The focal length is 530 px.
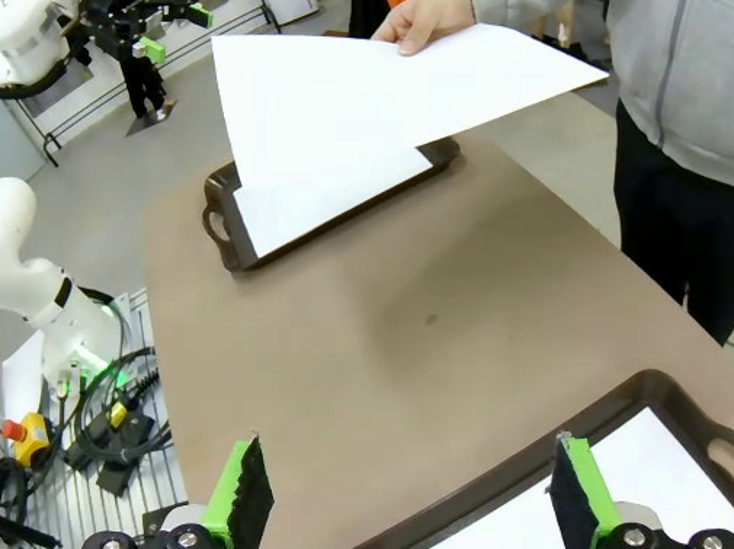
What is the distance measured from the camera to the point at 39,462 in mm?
807

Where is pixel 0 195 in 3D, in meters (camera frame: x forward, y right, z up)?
(0.728, -0.619, 0.138)

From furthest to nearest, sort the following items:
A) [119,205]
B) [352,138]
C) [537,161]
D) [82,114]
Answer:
[82,114] → [119,205] → [537,161] → [352,138]

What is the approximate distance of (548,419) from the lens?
492 millimetres

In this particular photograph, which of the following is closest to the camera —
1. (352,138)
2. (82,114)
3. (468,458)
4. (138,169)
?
(352,138)

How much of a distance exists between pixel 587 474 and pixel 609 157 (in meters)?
2.116

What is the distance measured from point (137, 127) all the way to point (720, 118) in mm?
3955

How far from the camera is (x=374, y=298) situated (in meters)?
0.662

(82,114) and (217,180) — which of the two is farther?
(82,114)

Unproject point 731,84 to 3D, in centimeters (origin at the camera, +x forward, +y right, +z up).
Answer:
(44.2, 38.7, 21.1)

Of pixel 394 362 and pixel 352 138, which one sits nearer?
pixel 352 138

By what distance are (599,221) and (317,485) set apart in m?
1.563

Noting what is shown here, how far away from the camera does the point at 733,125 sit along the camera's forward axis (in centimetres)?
47.4

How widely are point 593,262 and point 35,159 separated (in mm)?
4733

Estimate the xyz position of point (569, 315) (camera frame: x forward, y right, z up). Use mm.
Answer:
(559, 226, -46)

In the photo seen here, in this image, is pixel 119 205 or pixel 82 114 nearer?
pixel 119 205

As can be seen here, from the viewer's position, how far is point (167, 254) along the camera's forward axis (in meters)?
0.866

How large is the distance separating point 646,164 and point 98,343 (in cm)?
98.1

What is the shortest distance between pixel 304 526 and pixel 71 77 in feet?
14.799

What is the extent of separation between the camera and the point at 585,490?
4.10 inches

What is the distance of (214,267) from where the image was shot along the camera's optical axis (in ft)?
2.626

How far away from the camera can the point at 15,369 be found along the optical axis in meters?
1.043

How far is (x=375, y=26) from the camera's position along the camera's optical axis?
9.433ft
